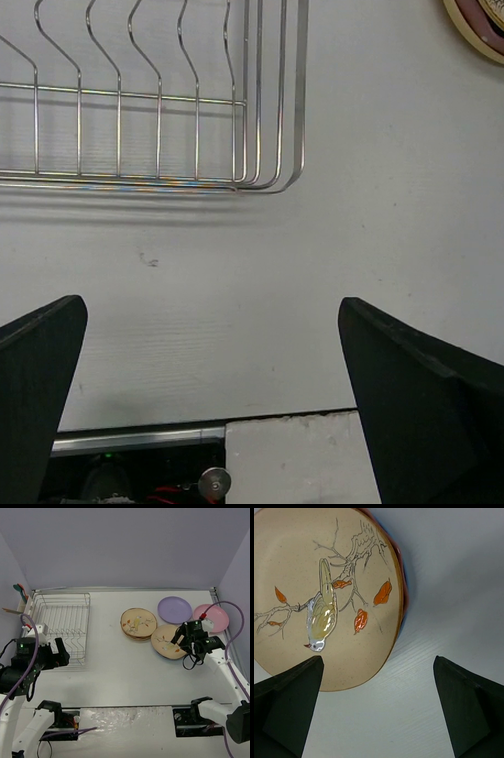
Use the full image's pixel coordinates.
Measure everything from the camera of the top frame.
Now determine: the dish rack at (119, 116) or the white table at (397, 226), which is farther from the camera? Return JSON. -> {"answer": "white table"}
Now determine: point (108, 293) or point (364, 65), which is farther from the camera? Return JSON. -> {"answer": "point (364, 65)"}
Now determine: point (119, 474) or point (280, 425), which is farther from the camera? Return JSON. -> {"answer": "point (280, 425)"}
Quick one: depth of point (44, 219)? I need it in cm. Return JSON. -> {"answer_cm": 33.0}
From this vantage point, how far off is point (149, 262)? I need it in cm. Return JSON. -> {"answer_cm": 35.4}
